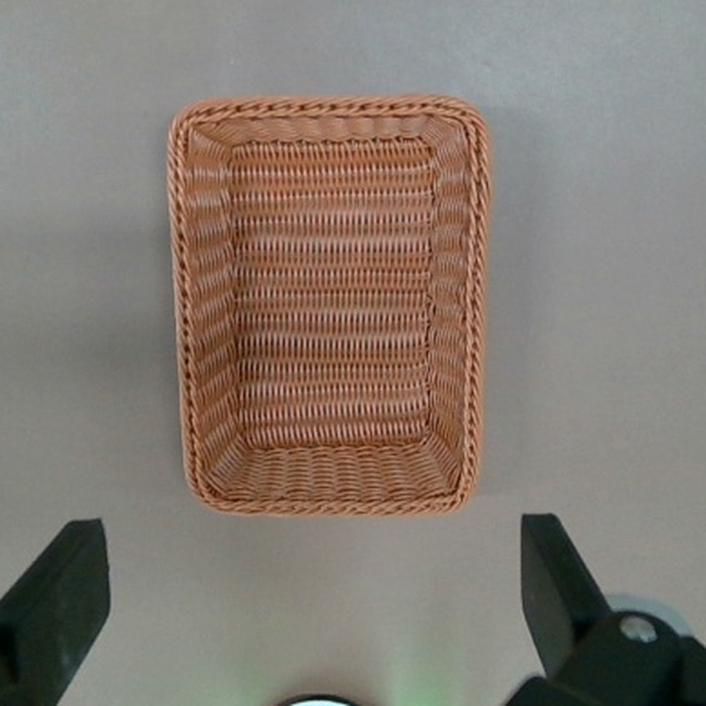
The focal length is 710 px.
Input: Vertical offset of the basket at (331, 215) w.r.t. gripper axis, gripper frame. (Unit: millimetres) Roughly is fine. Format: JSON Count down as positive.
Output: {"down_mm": -58}
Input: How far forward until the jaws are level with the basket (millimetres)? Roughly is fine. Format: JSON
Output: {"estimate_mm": 443}
